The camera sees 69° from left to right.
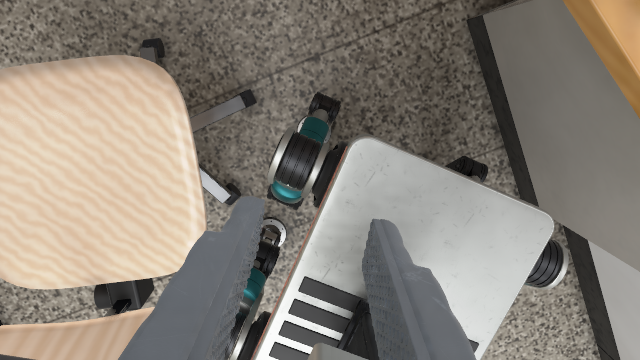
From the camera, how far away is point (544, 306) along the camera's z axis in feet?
5.039

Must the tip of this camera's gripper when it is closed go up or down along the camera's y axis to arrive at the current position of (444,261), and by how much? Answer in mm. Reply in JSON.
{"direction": "down", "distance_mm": 106}

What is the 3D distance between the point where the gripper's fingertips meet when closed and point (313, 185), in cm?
58.1

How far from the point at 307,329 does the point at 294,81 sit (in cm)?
78.6

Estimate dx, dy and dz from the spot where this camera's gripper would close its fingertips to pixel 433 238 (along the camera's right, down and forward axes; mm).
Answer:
(181, 68, 529)

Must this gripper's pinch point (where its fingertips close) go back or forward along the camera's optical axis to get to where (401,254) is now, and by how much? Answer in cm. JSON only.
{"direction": "back", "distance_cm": 3.8}

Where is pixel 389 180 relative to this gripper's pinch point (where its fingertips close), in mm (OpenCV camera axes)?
(108, -23, 505)

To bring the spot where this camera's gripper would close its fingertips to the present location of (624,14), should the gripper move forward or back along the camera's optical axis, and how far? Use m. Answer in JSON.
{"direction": "forward", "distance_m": 0.261}

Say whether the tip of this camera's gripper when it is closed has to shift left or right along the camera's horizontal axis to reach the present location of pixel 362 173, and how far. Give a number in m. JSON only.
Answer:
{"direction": "right", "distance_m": 0.067}

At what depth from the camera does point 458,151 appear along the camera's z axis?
1.406 m

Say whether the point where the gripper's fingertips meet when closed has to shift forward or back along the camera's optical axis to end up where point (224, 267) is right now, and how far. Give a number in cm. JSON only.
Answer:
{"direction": "back", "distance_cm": 7.2}

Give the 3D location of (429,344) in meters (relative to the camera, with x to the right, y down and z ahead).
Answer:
(0.027, 0.041, 0.115)

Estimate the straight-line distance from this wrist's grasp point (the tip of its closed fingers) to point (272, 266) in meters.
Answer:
0.805

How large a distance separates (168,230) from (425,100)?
850 mm

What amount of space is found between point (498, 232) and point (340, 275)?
25.8cm

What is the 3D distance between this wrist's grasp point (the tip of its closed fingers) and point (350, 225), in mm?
524

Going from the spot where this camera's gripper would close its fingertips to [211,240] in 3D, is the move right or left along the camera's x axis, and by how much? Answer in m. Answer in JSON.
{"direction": "left", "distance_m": 0.032}

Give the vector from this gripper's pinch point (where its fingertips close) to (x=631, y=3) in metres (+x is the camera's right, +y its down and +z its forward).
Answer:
(0.313, -0.199, 0.259)

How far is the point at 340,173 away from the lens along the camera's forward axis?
2.320ft

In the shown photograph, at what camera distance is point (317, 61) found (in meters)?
1.334
